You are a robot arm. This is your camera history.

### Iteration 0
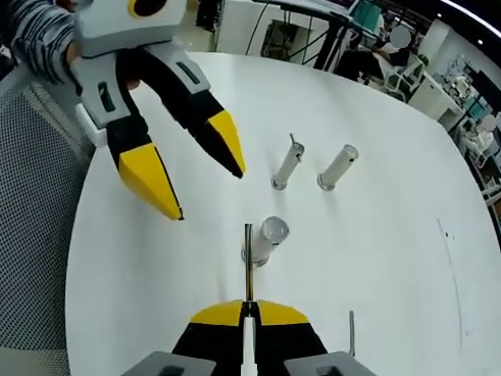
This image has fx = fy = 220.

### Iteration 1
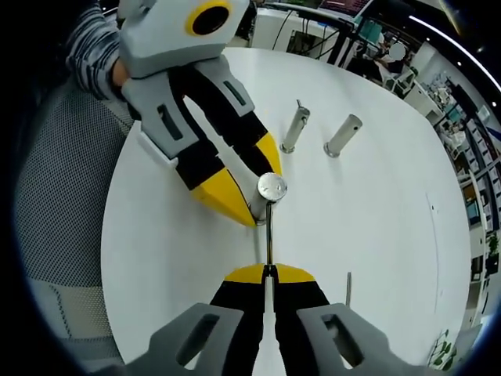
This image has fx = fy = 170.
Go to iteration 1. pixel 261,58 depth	31.2 centimeters
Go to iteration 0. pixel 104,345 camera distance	11.7 centimeters
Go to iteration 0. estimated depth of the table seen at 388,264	22.5 centimeters
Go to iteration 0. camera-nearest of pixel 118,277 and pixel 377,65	Pixel 118,277
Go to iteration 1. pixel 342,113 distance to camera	26.1 centimeters
